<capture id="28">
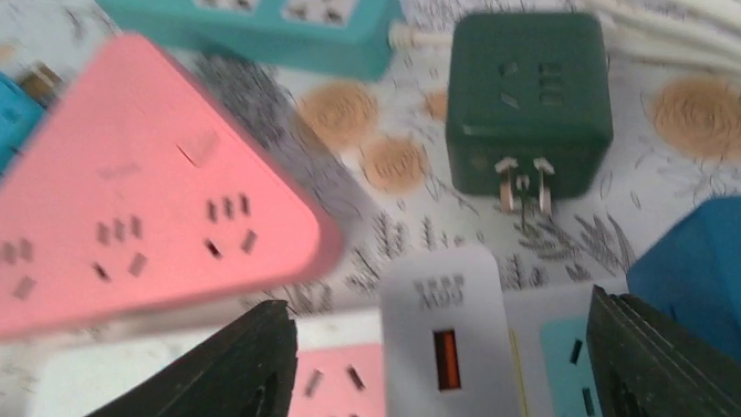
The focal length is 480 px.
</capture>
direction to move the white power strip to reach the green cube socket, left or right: right
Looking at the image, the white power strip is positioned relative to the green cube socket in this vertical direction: down.
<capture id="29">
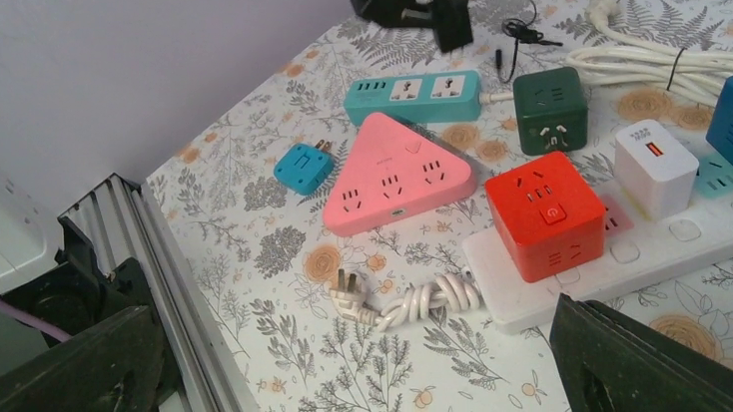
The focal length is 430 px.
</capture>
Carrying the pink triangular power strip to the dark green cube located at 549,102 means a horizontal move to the right in the frame.
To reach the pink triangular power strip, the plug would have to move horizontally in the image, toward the left.
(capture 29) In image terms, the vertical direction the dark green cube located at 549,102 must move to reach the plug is down.
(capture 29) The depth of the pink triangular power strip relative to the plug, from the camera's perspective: farther.
